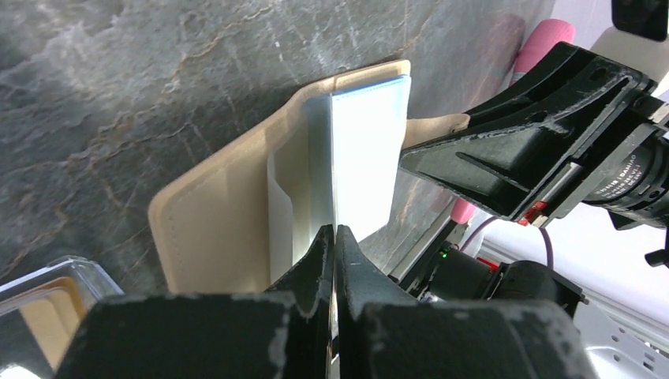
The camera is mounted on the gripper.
What depth would a depth sensor at the camera report for the spot at pixel column 258, row 244, in cm? Round it. 15 cm
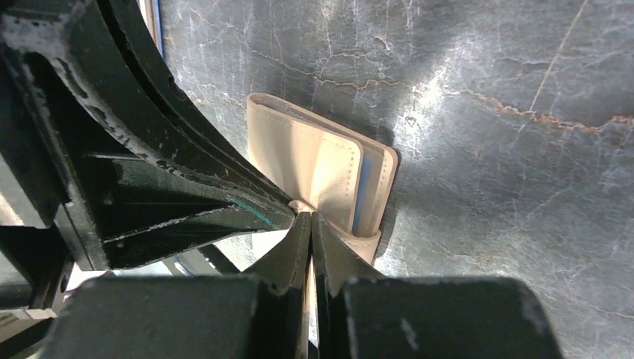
What depth would a depth sensor at the camera report for the spot at pixel column 324, row 264, in cm? Round it. 9 cm
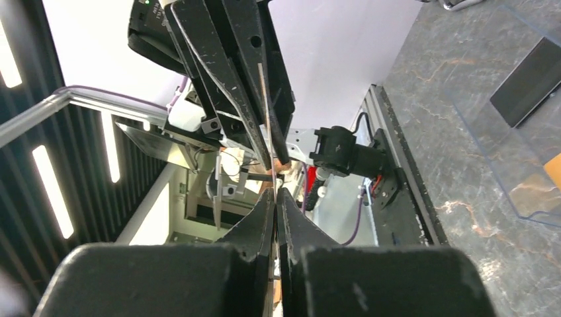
What depth would a depth sensor at the camera report for the spot at pixel column 88, row 208, in cm? Round it. 356 cm
